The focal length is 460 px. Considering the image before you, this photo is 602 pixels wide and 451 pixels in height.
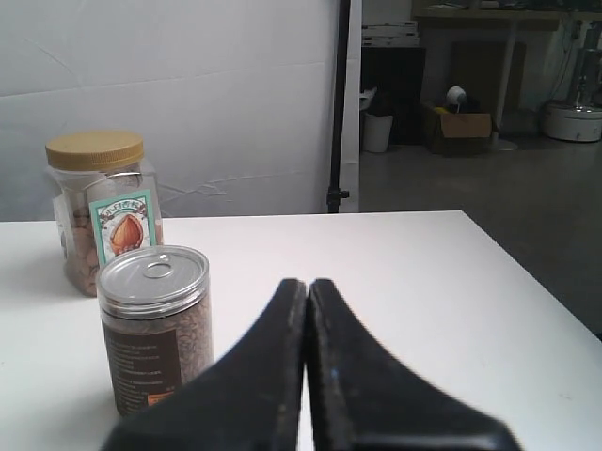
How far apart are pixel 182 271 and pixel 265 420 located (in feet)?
0.952

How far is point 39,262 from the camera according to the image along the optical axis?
0.564m

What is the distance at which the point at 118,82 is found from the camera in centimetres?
86.3

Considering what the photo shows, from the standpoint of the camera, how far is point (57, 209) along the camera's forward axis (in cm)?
50.0

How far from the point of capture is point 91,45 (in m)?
0.832

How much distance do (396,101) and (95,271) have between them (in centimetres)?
419.2

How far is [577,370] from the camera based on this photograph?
1.378 feet

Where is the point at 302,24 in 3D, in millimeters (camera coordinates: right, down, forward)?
(5, -346, 885)

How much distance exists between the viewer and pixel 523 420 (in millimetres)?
366

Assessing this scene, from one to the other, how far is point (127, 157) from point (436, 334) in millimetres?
361

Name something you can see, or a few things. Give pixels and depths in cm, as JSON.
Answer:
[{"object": "jar", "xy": [99, 208], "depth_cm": 47.6}, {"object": "can", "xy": [152, 324], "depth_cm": 30.3}]

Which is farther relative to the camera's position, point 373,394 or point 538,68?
point 538,68

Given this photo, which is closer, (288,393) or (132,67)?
(288,393)

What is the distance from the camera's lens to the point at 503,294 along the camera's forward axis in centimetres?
53.1

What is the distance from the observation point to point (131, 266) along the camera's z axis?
337 millimetres

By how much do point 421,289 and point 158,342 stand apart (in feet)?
1.064

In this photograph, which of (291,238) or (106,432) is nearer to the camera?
(106,432)

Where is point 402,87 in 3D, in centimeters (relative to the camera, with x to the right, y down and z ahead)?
(95.5, -111.3, 434.4)
